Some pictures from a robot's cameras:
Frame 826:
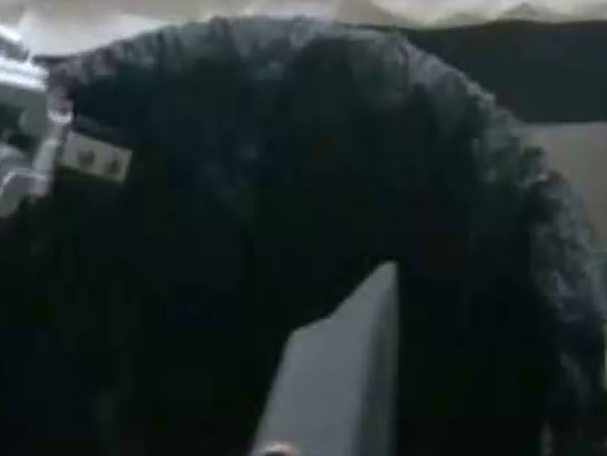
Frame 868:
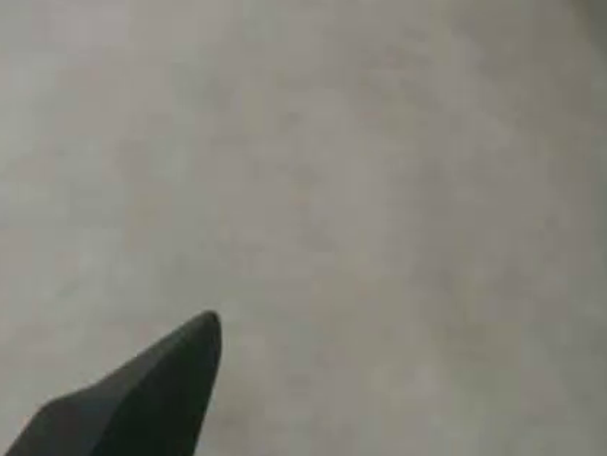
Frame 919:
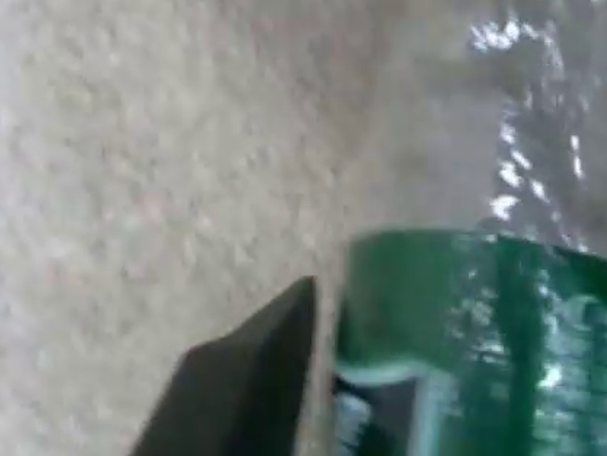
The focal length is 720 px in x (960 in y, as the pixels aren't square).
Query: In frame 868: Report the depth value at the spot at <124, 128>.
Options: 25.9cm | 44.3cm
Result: 44.3cm
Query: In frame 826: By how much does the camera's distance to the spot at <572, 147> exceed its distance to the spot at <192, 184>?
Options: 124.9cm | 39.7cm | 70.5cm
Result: 70.5cm
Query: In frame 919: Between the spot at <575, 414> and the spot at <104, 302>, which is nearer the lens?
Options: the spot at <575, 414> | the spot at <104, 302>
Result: the spot at <575, 414>
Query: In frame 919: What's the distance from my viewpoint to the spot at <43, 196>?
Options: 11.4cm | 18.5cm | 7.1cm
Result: 18.5cm
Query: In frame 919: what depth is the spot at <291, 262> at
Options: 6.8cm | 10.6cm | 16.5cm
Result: 16.5cm
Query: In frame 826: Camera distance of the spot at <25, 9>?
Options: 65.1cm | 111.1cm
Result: 65.1cm
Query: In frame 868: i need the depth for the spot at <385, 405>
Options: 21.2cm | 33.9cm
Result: 33.9cm
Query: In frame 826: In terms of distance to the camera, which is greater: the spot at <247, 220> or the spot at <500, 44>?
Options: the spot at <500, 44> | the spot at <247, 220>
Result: the spot at <500, 44>
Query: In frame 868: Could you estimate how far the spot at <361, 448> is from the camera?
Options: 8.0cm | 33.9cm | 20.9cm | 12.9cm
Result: 33.9cm
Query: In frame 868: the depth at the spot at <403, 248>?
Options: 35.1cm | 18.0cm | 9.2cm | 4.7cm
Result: 35.1cm
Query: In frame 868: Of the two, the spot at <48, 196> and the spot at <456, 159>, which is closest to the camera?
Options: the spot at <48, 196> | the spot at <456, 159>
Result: the spot at <456, 159>
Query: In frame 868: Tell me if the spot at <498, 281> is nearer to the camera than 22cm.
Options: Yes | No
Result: No
